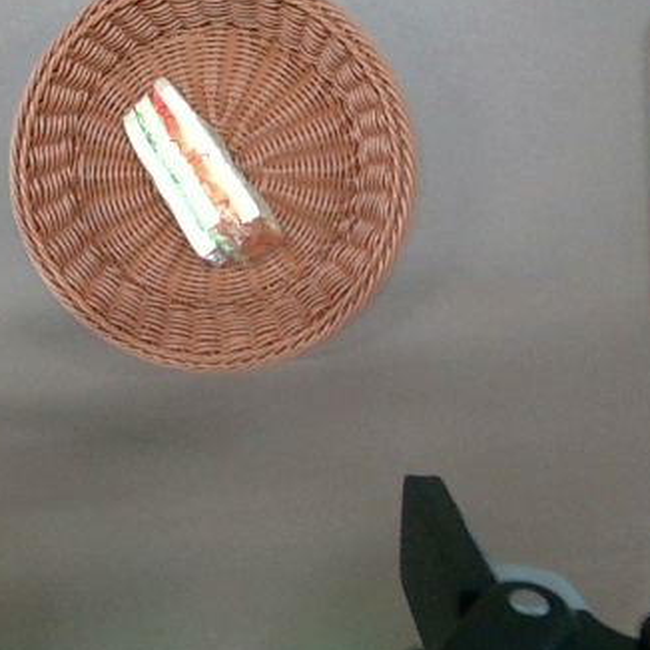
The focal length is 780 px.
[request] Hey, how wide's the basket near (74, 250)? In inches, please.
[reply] approx. 11.5 in
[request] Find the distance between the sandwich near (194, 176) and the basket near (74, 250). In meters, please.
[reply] approx. 0.133 m
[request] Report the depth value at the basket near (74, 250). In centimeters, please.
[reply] approx. 59.6 cm
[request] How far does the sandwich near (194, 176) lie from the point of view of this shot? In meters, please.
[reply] approx. 0.520 m
